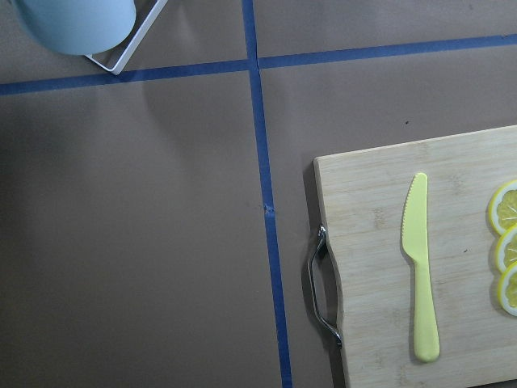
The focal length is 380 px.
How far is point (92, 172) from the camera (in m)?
0.341
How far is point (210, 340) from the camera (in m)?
0.356
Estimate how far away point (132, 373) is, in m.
0.353
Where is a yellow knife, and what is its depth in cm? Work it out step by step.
Location: (420, 274)
Edges: (412, 180), (425, 362)
Apparent span = √((425 − 412)² + (362 − 180)²) = 182 px
Physical span ≈ 17.1 cm
Depth = focal length × physical span / apparent span = 380 × 17.1 / 182 = 35.7 cm
